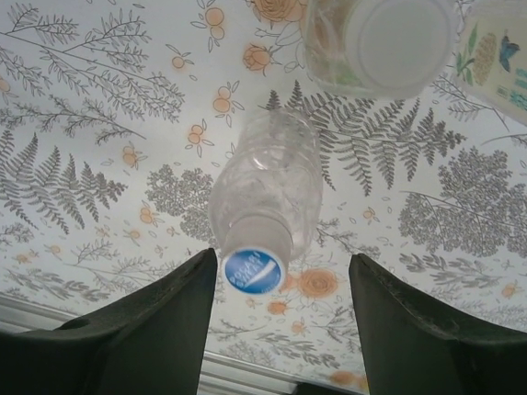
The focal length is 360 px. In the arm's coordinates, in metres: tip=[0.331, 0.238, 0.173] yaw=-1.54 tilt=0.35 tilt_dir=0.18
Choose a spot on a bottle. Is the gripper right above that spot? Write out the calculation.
Bottle: pixel (262, 214)
Going straight down, the gripper lands at: (282, 250)
Error right in the picture: about -0.011 m
Error up in the picture: about 0.004 m
Picture right, in the arm's axes = (cos(yaw), sin(yaw)) = (cos(-1.54), sin(-1.54)) = (0.031, -1.000)
Picture up, in the arm's axes = (-sin(yaw), cos(yaw)) = (1.000, 0.031)
Move = error right * picture right + error up * picture up = -0.011 * (0.031, -1.000) + 0.004 * (1.000, 0.031) = (0.004, 0.011) m
Goal = tip + move = (0.331, 0.238) + (0.004, 0.011) = (0.335, 0.249) m
Length of the move = sqrt(0.004^2 + 0.011^2) = 0.012 m
Lined up (within 0.02 m)? 0.012 < 0.02, so yes
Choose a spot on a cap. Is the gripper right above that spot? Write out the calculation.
Cap: pixel (399, 33)
Going straight down, the gripper lands at: (282, 250)
Error right in the picture: about 0.036 m
Error up in the picture: about 0.083 m
Picture right, in the arm's axes = (cos(yaw), sin(yaw)) = (cos(-1.54), sin(-1.54)) = (0.031, -1.000)
Picture up, in the arm's axes = (-sin(yaw), cos(yaw)) = (1.000, 0.031)
Move = error right * picture right + error up * picture up = 0.036 * (0.031, -1.000) + 0.083 * (1.000, 0.031) = (0.084, -0.033) m
Goal = tip + move = (0.331, 0.238) + (0.084, -0.033) = (0.415, 0.205) m
Length of the move = sqrt(0.084^2 + (-0.033)^2) = 0.090 m
Lined up (within 0.02 m)? 0.090 >= 0.02, so no
